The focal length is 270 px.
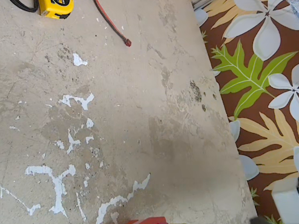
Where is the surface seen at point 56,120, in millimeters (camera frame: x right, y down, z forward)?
(-128, 10, 354)

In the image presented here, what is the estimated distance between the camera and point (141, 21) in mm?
611

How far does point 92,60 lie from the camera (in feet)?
1.45

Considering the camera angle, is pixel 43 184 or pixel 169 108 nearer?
pixel 43 184

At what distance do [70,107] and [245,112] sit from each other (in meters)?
0.65

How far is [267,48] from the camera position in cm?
85.5

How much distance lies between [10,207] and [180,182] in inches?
13.32

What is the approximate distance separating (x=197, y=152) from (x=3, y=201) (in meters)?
0.44

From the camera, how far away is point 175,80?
0.66 metres

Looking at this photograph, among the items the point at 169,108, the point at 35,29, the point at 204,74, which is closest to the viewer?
the point at 35,29

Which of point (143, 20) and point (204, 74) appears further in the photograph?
point (204, 74)

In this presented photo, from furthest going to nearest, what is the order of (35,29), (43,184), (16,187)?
(35,29) > (43,184) > (16,187)

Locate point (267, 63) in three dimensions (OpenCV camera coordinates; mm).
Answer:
(347, -140, 853)

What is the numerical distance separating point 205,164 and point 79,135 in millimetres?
359

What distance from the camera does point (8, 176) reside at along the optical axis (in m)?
0.29

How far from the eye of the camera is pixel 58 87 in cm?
37.4

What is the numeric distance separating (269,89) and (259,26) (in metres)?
0.19

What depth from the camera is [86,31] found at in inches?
17.81

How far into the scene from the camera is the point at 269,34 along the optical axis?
85.0cm

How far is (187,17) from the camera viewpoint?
0.84m

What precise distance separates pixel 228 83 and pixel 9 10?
733 mm

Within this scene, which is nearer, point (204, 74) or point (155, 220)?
point (155, 220)

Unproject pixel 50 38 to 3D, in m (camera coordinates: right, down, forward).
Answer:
(-0.151, -0.105, 0.384)
